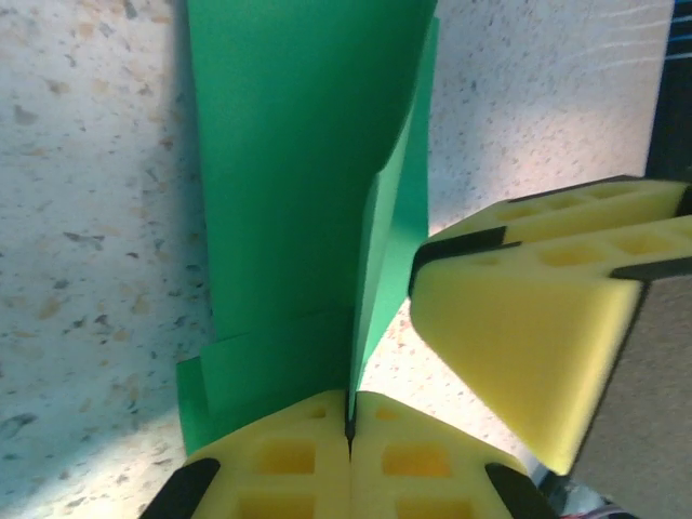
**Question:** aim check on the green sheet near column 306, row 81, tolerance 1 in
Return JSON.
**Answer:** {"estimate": false}

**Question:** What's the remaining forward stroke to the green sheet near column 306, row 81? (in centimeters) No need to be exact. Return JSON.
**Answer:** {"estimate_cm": 4}

